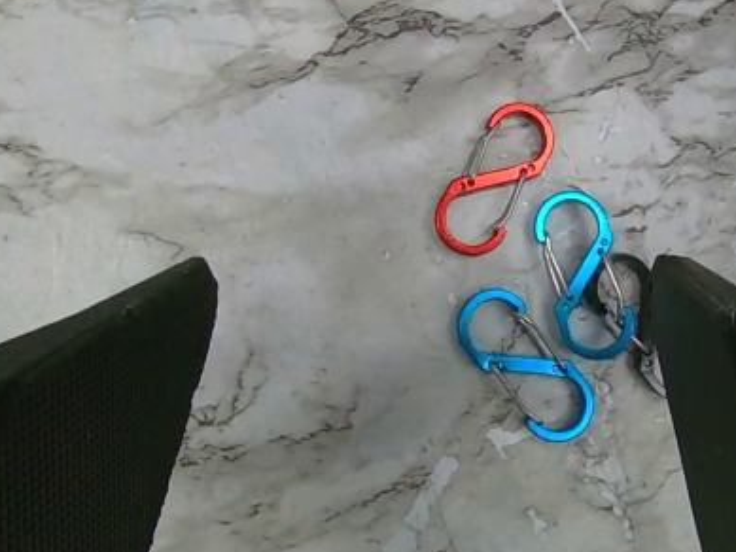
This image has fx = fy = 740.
If a pan meant to centre the blue carabiner at <547, 365> went the right way but far too far, which edge of the view would the blue carabiner at <547, 365> drift toward, right or left? Answer: left
Would the red carabiner at <472, 180> have a bigger row number than the blue carabiner at <547, 365> in an image array where row 0 is the top? Answer: no
